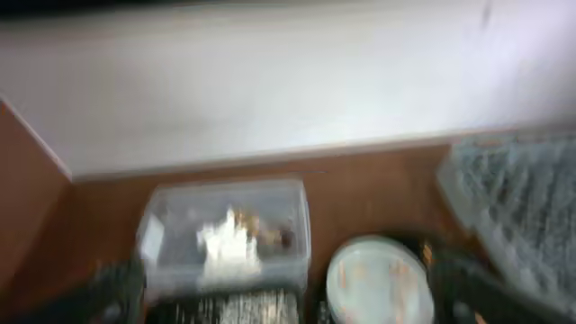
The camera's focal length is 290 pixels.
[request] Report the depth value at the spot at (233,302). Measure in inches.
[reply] 19.7 inches
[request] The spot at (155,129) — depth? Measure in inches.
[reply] 25.7 inches
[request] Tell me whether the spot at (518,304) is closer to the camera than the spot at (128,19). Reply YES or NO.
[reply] YES
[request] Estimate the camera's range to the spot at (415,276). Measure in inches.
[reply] 20.9 inches
